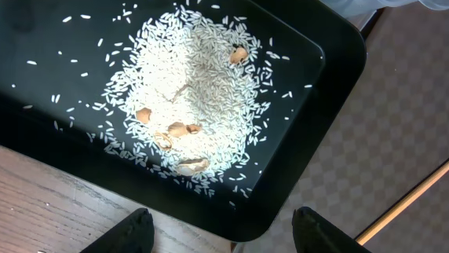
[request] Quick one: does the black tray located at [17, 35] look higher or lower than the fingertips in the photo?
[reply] In the photo, the black tray located at [17, 35] appears higher than the fingertips.
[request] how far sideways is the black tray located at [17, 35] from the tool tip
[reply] 15.1 cm left, more or less.
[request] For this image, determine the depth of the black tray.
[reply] 18.7 cm.
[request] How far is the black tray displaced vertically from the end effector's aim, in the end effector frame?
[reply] Approximately 5.3 cm up.
